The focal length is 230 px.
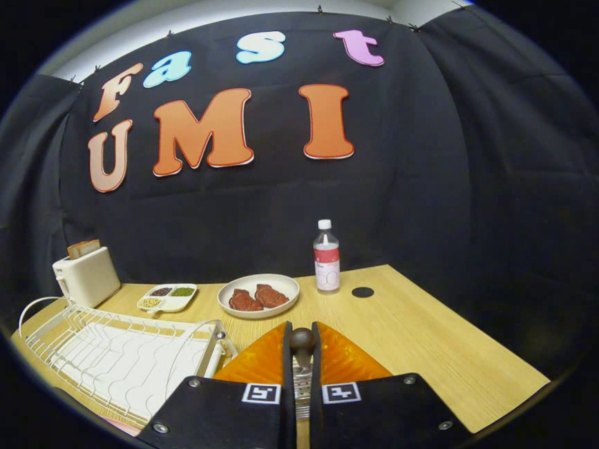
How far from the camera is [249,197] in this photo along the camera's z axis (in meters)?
0.65

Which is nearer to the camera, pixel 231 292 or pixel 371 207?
pixel 231 292

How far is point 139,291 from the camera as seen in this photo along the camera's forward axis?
528 millimetres

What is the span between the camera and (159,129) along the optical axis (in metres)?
0.60

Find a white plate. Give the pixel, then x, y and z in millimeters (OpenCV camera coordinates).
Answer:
(258, 294), at (-93, 182, 486)

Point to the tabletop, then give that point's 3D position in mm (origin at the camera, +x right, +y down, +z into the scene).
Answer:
[439,347], at (206, 206, 236)

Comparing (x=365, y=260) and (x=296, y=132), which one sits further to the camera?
(x=365, y=260)

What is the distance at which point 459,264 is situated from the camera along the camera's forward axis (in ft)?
2.24

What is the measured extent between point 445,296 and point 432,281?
0.395 feet

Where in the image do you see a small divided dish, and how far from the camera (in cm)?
[167,297], 48.0 cm

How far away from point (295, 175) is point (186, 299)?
0.49 m

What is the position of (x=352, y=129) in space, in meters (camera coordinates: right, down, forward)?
(0.163, -0.336, 0.627)

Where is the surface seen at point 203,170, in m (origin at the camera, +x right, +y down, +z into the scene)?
(-0.294, -0.190, 0.634)

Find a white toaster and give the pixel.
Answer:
[86, 275]

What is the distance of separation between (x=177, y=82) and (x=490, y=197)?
1.17m

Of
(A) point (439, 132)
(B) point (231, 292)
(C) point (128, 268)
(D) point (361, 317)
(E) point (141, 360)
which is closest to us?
(E) point (141, 360)

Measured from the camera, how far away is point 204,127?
61.1 centimetres

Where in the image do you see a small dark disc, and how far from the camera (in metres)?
(363, 292), 0.471 metres

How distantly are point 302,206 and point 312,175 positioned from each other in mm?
107

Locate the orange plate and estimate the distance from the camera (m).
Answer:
[345, 362], 0.088 m

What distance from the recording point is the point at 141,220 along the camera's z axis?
0.65 m

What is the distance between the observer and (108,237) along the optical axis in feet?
2.16

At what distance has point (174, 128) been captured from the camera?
1.986 ft
